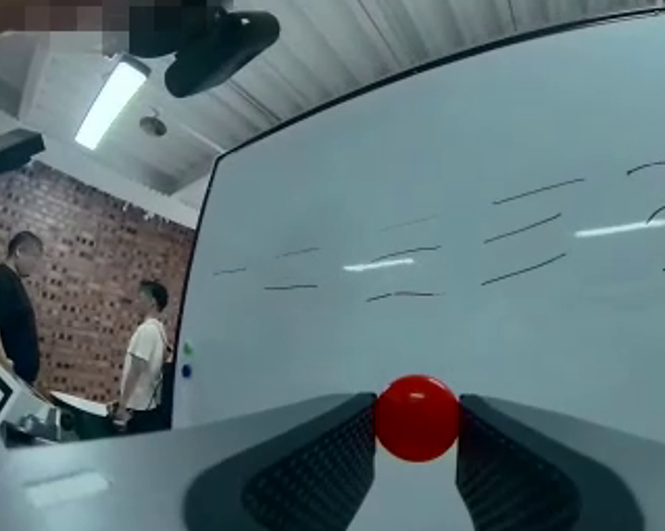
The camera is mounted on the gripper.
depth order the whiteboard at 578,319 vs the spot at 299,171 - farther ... The spot at 299,171
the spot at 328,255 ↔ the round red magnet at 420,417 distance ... 0.468m
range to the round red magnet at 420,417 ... 0.101m
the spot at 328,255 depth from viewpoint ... 0.562m
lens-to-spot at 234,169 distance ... 0.877m
